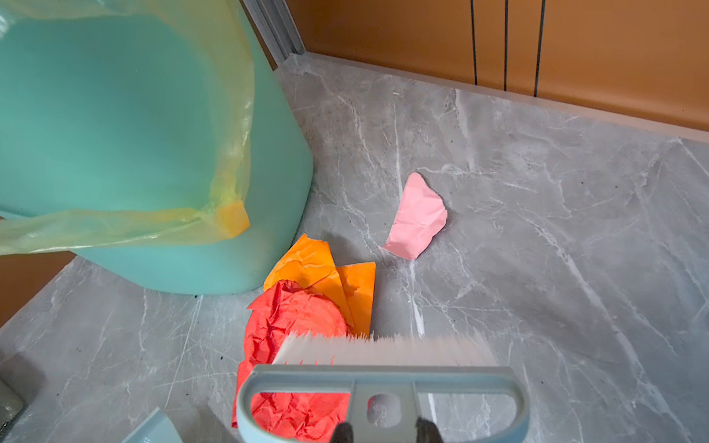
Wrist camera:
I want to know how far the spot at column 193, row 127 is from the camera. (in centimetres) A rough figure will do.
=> 20 centimetres.
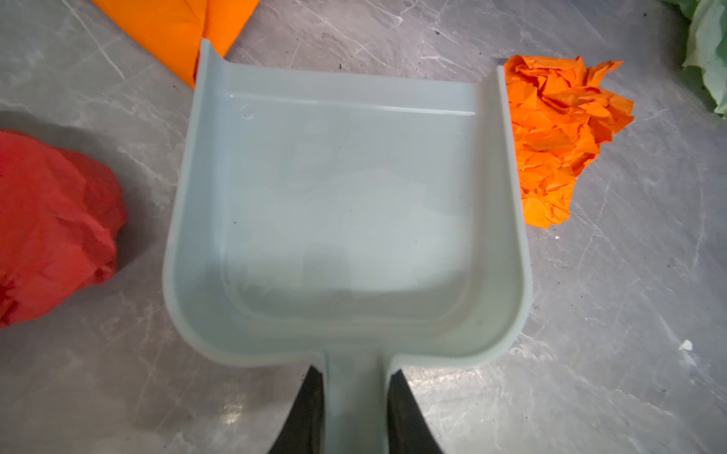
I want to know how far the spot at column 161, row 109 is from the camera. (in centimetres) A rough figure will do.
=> 14 centimetres.
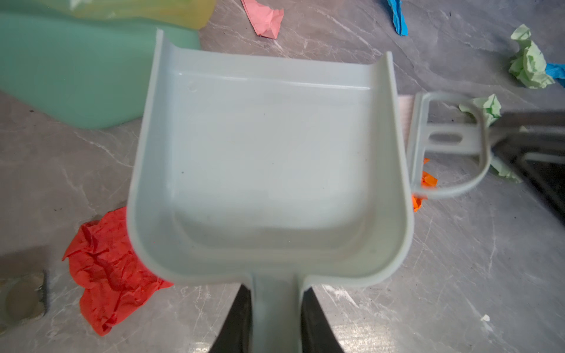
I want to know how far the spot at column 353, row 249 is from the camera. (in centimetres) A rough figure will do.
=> 10 centimetres.
